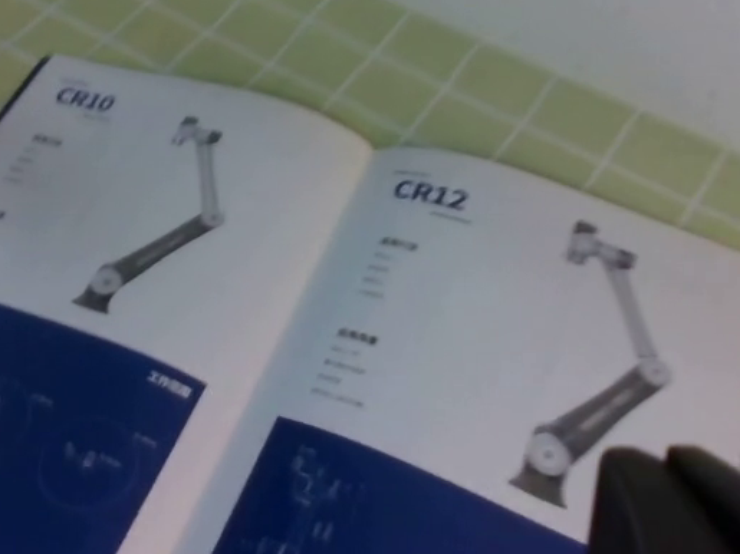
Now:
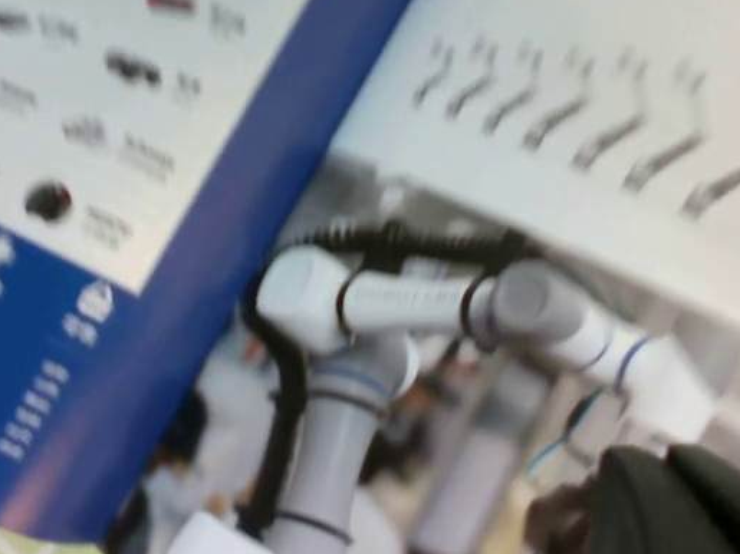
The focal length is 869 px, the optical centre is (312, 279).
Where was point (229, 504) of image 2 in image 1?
out of view
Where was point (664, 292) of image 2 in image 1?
[438, 479]
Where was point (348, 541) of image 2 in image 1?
out of view
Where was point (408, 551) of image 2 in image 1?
out of view
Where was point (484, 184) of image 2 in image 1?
[337, 425]
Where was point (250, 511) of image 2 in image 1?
out of view
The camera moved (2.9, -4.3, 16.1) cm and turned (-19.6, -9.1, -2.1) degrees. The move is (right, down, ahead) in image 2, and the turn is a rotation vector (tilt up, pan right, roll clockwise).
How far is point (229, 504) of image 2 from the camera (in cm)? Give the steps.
Same point in image 1: out of view, so can't triangulate
Depth by eye ≈ 21.9 cm
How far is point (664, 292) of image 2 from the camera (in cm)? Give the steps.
Same point in image 1: (438, 479)
Lens distortion: small
Without the rotation = (438, 479) rotated by (19.6, 9.1, 2.1) degrees = (579, 186)
Parallax in y = 186 − 292 = -106 px
Pixels from centre = 186 − 279 = -93 px
Depth = (focal length × move down − pixels from centre × move ahead) ÷ parallax = (869 × (-4.3) − (-93) × 16.1) ÷ (-106) = (-3736.7 − (-1497.3)) ÷ (-106) = -2239.4 ÷ (-106) = 21.1 cm
